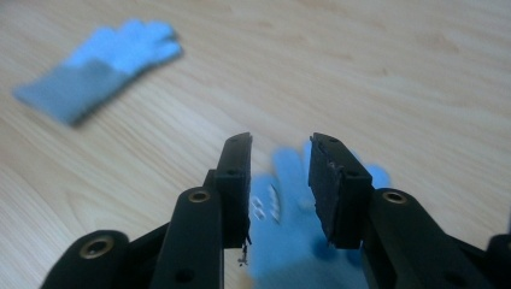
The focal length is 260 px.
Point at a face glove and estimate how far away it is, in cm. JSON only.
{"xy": [123, 51], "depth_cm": 22.9}
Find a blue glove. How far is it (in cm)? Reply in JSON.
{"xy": [295, 261], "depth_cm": 14.1}
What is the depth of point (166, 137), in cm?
19.6
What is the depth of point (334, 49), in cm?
24.2
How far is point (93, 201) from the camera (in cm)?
17.2
